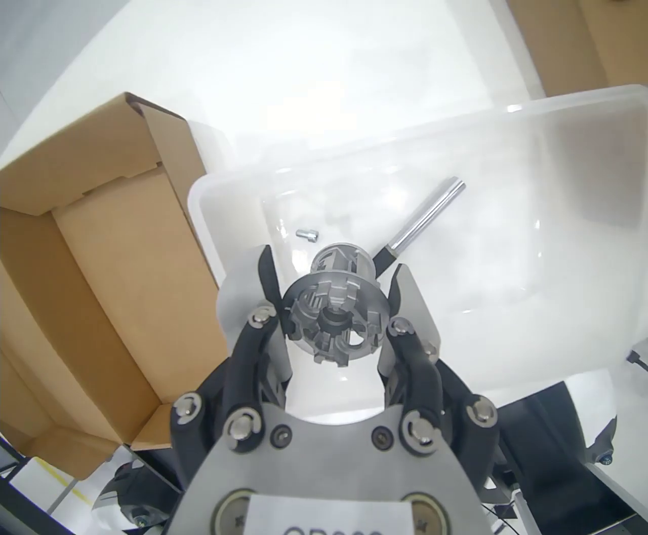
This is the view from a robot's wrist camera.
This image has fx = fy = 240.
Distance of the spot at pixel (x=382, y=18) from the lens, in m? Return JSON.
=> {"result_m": 0.184}
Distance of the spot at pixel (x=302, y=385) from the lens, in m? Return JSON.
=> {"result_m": 0.317}
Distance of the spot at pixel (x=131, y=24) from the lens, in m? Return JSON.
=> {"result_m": 0.200}
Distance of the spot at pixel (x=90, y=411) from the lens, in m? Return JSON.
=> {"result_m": 0.283}
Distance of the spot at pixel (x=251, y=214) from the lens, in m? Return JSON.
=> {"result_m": 0.245}
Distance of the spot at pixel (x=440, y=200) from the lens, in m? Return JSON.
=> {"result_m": 0.222}
